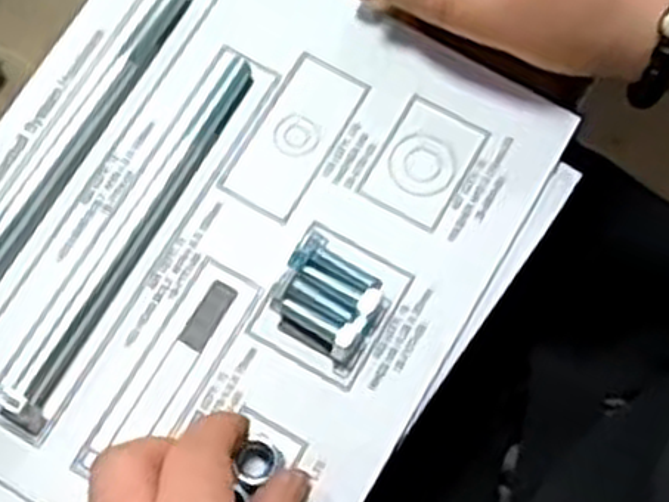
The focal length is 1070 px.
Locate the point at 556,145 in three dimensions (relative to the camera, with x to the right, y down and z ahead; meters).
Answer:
(0.083, -0.040, 0.407)

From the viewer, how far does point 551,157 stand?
0.405m

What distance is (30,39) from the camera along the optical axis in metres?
0.427

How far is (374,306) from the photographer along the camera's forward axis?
379 mm

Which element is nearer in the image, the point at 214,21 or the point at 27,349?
the point at 27,349

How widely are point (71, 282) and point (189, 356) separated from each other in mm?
52

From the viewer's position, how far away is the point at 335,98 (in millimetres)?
411

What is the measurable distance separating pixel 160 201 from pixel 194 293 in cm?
3.8

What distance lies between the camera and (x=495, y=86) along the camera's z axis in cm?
41.3

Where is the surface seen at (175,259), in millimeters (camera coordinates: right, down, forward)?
(-59, 3, 392)

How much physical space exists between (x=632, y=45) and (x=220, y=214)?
0.158 m

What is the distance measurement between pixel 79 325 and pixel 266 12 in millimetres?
142

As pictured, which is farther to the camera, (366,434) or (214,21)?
(214,21)

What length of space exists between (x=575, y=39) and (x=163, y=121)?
0.154 m

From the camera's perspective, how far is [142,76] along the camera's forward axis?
41.3 cm

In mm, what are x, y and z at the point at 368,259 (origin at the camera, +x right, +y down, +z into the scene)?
(12, 3, 391)

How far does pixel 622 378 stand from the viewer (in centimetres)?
45.2

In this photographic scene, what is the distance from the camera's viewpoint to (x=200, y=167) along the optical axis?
40.1cm

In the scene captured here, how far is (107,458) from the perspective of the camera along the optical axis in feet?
1.087

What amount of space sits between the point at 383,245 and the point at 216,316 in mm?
66
